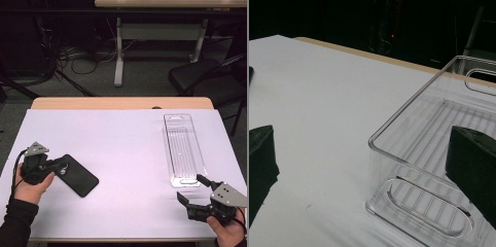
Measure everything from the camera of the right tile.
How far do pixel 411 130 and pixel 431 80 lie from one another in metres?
0.06

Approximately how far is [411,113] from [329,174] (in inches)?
3.99

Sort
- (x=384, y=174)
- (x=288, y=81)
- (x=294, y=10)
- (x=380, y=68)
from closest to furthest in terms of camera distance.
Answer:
1. (x=384, y=174)
2. (x=288, y=81)
3. (x=380, y=68)
4. (x=294, y=10)

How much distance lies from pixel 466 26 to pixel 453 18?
0.378 ft

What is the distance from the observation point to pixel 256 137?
7.7 centimetres

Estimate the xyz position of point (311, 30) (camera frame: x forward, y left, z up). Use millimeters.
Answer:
(1617, 456, 695)

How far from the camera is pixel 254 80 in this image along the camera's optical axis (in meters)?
0.39

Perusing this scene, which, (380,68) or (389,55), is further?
(389,55)

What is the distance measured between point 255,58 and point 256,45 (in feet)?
0.34

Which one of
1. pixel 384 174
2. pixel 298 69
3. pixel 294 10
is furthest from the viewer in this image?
pixel 294 10

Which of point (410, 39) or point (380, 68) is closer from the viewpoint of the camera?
point (380, 68)

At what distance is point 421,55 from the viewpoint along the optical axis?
196.2 cm

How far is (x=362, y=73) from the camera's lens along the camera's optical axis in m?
0.46

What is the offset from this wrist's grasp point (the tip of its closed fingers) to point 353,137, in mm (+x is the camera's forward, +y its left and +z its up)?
(167, 18, -11)

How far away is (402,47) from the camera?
2028 mm

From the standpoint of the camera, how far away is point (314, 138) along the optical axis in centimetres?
27.1

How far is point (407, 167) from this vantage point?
143 mm

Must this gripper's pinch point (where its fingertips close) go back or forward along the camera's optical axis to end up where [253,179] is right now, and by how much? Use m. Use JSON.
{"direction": "back", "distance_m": 0.044}

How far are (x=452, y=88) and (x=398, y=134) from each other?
0.667 feet

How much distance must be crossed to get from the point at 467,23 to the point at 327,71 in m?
1.53

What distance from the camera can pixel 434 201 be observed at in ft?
0.69

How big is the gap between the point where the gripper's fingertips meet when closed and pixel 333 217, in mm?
108

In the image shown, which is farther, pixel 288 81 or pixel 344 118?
pixel 288 81

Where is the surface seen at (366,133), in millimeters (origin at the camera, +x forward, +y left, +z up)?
(289, 8, -13)

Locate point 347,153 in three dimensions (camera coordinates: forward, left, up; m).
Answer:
(0.254, 0.029, -0.035)

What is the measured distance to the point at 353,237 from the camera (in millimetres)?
175

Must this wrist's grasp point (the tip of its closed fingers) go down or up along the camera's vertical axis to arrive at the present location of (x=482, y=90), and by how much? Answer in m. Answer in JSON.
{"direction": "up", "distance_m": 0.054}
